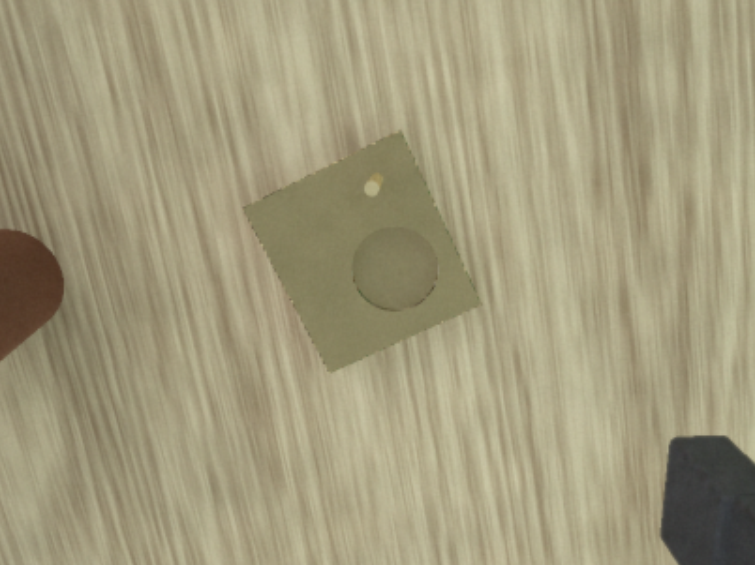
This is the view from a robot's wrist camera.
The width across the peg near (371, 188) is 0.005 m.
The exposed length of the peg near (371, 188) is 0.044 m.
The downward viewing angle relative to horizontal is 77°.
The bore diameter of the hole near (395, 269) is 0.036 m.
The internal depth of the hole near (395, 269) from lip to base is 0.004 m.
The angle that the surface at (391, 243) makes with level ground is 0°.
